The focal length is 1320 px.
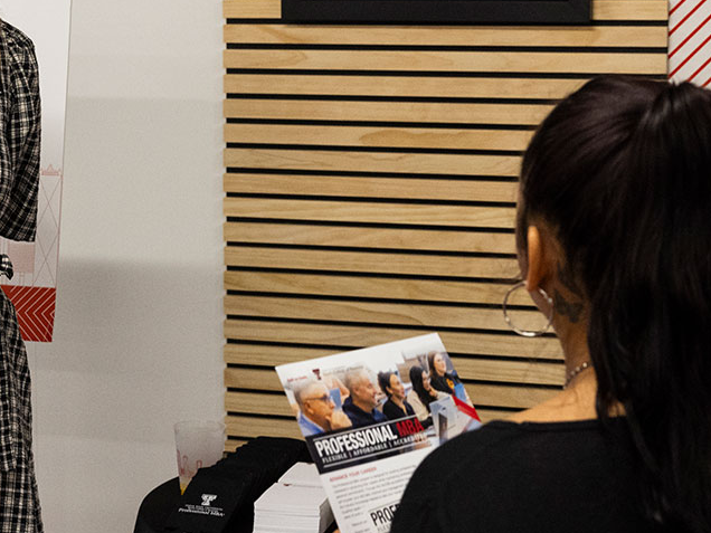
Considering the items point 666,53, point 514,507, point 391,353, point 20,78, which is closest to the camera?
point 514,507

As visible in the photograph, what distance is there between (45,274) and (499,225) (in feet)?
3.82

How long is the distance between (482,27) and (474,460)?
237cm

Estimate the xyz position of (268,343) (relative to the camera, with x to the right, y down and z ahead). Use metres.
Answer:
(-0.24, 0.21, 3.61)

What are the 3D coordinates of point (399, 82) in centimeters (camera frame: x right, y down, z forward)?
(11, -48, 344)

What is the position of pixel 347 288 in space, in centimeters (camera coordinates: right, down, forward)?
(-2, 6, 355)

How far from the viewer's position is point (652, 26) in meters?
3.30

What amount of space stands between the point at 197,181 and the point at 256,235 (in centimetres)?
22

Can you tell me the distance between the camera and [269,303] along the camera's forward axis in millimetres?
3594

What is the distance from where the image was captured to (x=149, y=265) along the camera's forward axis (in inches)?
143

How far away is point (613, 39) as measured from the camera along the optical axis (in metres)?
3.32

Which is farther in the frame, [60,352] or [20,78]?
[60,352]

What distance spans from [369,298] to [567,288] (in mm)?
2313

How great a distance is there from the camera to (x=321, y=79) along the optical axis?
349 cm

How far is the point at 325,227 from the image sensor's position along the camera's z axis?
354cm

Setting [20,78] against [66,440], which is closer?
[20,78]

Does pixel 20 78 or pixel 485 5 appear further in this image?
pixel 485 5

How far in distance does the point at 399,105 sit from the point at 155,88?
0.67 meters

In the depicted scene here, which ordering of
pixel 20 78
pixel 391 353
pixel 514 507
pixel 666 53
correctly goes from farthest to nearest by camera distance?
pixel 666 53, pixel 20 78, pixel 391 353, pixel 514 507

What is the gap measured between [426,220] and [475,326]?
0.30 meters

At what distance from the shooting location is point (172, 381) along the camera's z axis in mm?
3670

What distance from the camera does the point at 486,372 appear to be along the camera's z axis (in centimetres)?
349

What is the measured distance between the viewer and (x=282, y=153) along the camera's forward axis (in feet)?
11.6
